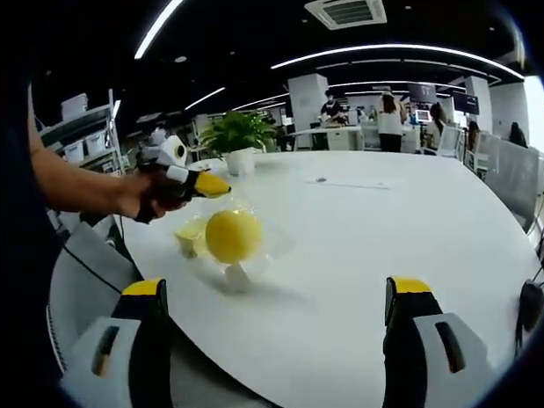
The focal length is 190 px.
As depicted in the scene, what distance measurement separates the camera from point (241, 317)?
214 mm

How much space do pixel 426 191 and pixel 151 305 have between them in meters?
0.630

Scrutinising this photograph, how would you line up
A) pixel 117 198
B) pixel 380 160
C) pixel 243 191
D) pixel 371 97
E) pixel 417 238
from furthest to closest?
1. pixel 371 97
2. pixel 380 160
3. pixel 243 191
4. pixel 417 238
5. pixel 117 198

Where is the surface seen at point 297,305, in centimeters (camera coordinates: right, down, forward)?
(3.3, 13.7, 22.1)

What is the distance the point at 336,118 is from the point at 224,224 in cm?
429.6

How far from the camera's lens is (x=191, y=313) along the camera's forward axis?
224mm

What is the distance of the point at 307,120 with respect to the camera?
5160mm

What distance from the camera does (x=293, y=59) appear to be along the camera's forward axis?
325.9cm

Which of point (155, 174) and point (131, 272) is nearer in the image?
point (155, 174)

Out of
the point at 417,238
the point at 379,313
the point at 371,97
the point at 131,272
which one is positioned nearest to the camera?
the point at 379,313

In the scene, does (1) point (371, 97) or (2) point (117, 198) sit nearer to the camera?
(2) point (117, 198)

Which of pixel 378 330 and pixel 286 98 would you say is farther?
pixel 286 98

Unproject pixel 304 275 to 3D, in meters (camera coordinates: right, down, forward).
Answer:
(0.050, 0.111, 0.269)

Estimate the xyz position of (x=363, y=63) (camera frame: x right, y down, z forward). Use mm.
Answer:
(2585, -3996, 3658)

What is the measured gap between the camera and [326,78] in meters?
4.888

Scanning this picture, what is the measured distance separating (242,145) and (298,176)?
318mm

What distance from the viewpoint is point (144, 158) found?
0.265 metres

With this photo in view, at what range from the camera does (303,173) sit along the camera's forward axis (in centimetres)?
75.7

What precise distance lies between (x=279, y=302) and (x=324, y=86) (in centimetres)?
618.2

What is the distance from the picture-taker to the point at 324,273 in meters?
0.263

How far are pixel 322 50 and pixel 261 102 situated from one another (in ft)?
9.412

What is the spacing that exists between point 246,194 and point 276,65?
4391 mm

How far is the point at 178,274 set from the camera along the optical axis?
1.015 feet
